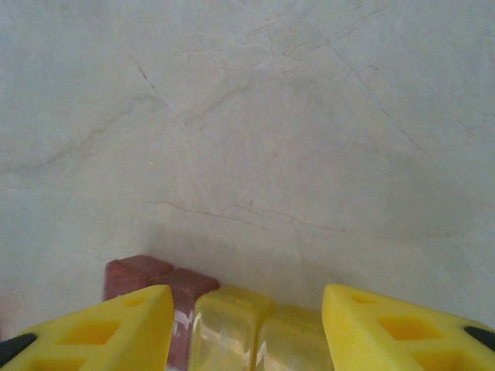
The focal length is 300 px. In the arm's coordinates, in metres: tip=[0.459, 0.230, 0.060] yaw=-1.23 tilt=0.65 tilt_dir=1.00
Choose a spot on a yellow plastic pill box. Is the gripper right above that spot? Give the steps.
Yellow plastic pill box: pixel (230, 313)
Spot straight below the gripper: (291, 269)
Error right in the image ≈ -0.018 m
Error up in the image ≈ -0.014 m
Image right, in the arm's axes = (cos(yaw), sin(yaw)) = (cos(-1.23), sin(-1.23)) = (0.334, -0.942)
Image up, in the arm's axes = (-sin(yaw), cos(yaw)) = (0.942, 0.334)
Move = error right × image right + error up × image up = -0.018 × (0.334, -0.942) + (-0.014) × (0.942, 0.334) = (-0.019, 0.012) m
Goal = tip + move = (0.459, 0.230) + (-0.019, 0.012) = (0.440, 0.242) m
Length of the move = √((-0.019)² + 0.012²) = 0.022 m
Lined up (within 0.02 m)? 0.022 ≥ 0.02, so no
